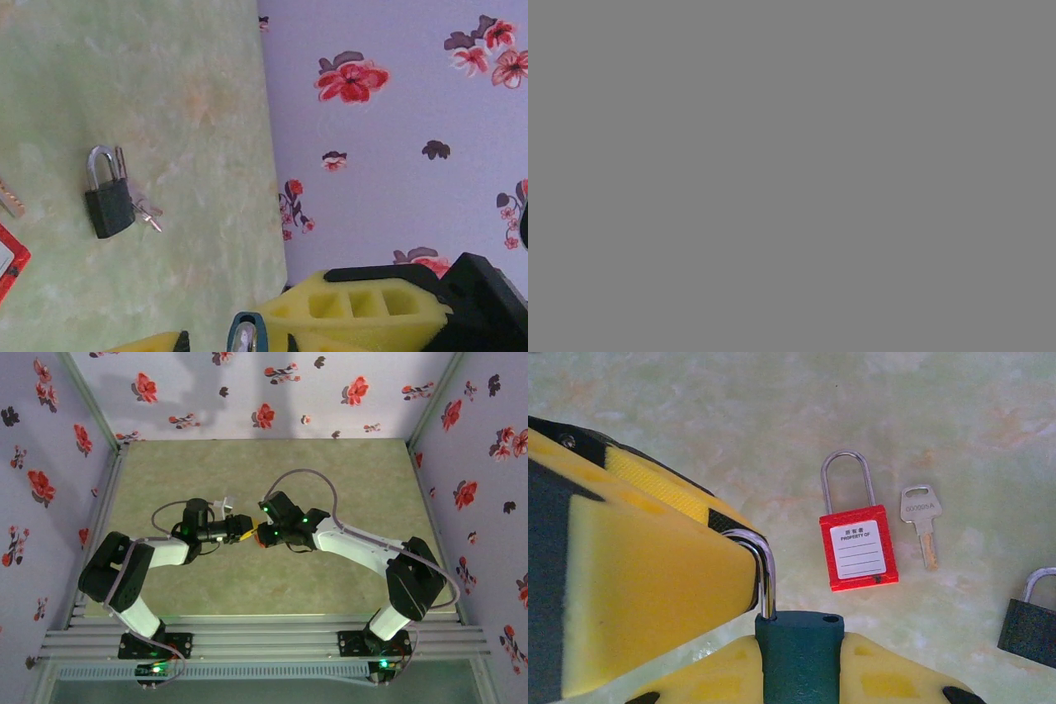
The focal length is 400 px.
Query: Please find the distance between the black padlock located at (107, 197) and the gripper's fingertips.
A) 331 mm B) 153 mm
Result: B)
